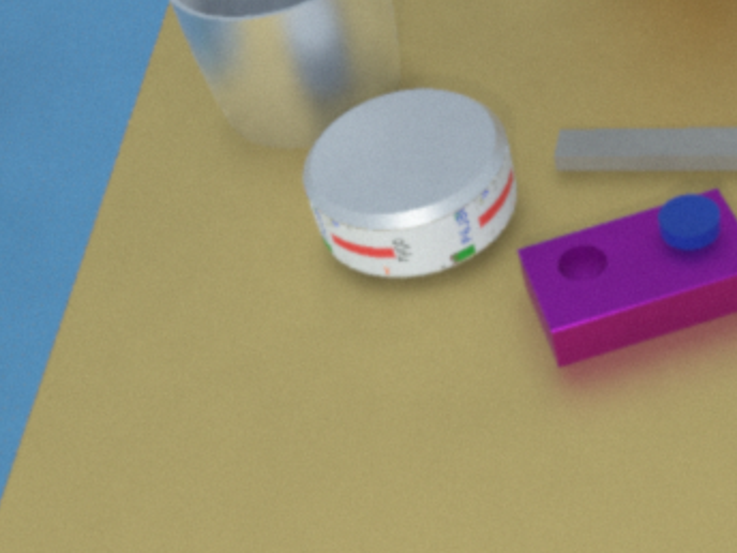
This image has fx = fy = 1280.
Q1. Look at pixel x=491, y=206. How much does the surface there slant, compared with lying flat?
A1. About 90°

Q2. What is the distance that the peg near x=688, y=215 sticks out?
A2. About 0.3 in

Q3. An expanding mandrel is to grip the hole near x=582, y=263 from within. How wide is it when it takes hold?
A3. About 0.7 in

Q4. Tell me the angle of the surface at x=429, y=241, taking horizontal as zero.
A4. About 90°

